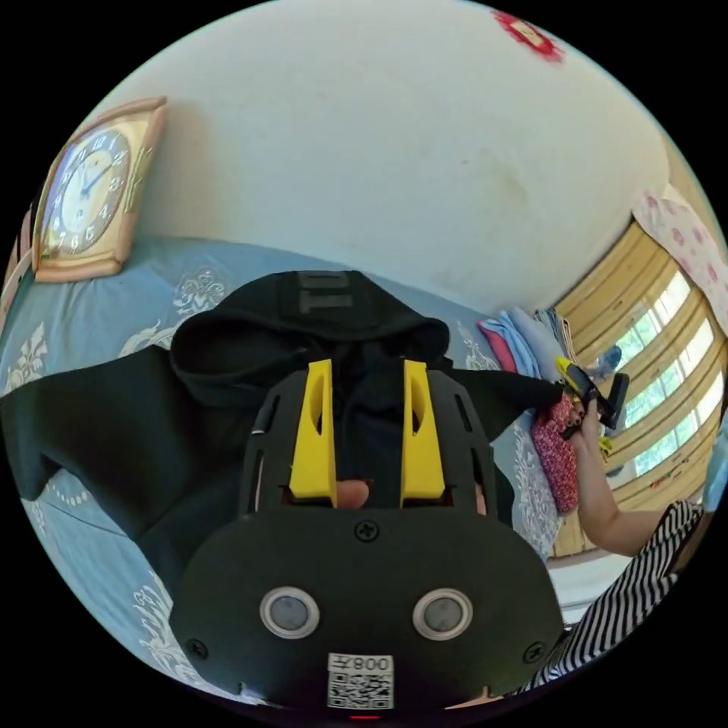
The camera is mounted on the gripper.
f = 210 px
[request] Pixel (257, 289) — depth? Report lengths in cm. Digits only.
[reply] 32.1
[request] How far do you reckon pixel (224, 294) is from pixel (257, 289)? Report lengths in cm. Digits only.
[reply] 15.0
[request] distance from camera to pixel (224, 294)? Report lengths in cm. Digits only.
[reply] 39.2
